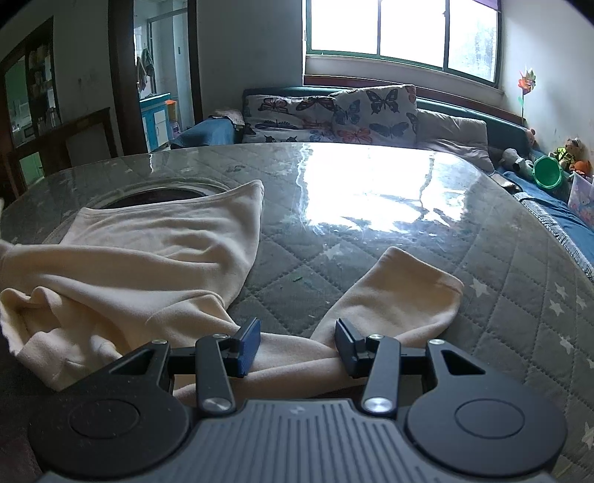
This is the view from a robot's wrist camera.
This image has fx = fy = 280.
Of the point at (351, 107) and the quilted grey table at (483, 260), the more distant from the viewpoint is the point at (351, 107).
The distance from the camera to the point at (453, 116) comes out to 160 centimetres.
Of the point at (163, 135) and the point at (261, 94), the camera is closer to the point at (261, 94).
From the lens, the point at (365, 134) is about 160 centimetres away.
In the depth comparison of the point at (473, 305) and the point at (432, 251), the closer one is the point at (473, 305).
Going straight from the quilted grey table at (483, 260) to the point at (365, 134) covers 159 centimetres.
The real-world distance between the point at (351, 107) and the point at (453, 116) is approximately 82 centimetres.
